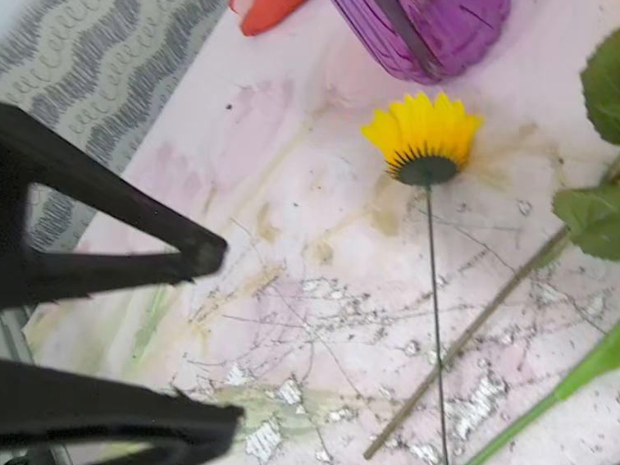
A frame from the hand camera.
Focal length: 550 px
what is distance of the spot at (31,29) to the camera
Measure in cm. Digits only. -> 60.3
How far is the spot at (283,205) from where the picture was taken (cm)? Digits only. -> 43.2
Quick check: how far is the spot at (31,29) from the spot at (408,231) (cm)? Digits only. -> 43.9
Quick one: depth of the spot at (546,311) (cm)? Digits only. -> 25.3
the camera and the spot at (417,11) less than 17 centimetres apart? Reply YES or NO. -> NO
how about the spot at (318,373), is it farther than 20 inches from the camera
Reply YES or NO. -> NO
